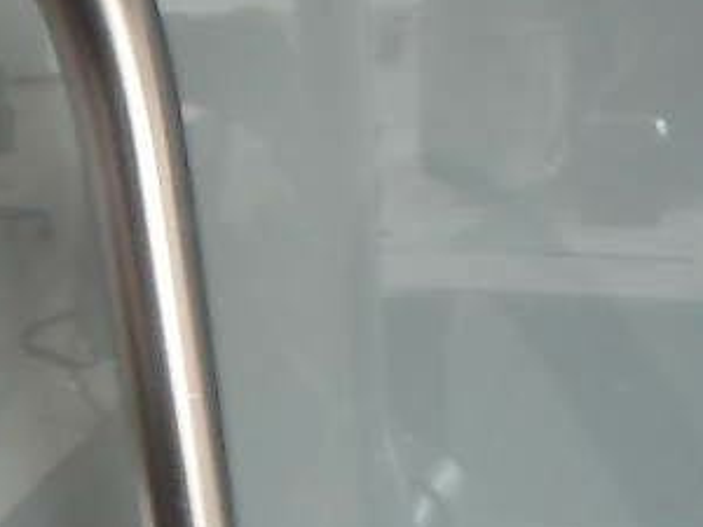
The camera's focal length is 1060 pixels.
- Of the curved faucet pipe at pixel [130, 223] and the spot at pixel [701, 340], which has the smaller depth?
= curved faucet pipe at pixel [130, 223]
- Less than 60 cm from the camera: is that where the spot at pixel [486, 385] is? Reply YES or NO.
= YES
- From where this photo was taken, how far away is the spot at pixel [603, 380] in cm?
= 30.2
- How far is the spot at pixel [448, 324] from where the picture was taken in cm?
= 30.9
- Depth of the spot at pixel [310, 179] from the viewer in cm?
= 30.3
